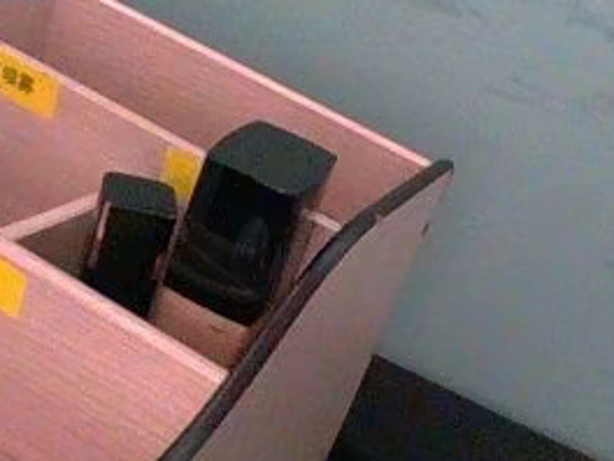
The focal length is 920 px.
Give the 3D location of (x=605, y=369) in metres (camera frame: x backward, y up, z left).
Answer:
(-0.413, -0.064, -0.138)

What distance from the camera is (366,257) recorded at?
0.834 ft

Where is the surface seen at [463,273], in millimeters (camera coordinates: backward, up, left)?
(-422, -20, -73)

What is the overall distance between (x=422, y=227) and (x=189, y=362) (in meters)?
0.108

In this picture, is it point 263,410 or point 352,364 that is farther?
point 352,364

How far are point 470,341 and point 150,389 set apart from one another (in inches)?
9.31

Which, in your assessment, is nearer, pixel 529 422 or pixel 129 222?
pixel 129 222

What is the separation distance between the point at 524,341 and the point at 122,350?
9.65 inches

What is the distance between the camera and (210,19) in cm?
42.4

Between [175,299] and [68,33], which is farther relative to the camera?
[68,33]

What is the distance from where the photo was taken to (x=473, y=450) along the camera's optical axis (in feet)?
1.296

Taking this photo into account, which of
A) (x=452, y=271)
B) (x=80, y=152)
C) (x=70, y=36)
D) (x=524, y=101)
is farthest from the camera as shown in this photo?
(x=452, y=271)

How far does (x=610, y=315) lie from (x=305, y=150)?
21.7 centimetres

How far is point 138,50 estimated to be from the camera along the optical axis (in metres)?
0.337

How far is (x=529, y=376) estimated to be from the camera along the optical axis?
429 millimetres

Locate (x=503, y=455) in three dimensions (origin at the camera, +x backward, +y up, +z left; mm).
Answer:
(-401, -100, -88)

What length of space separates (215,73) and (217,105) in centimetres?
1.1

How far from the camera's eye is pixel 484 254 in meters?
0.415

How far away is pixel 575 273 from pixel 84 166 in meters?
0.222

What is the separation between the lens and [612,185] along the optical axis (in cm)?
38.3

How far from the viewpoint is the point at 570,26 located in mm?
368

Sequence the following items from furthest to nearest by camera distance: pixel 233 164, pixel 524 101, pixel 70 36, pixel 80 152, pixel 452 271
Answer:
pixel 452 271 → pixel 524 101 → pixel 70 36 → pixel 80 152 → pixel 233 164

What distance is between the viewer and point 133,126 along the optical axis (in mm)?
283
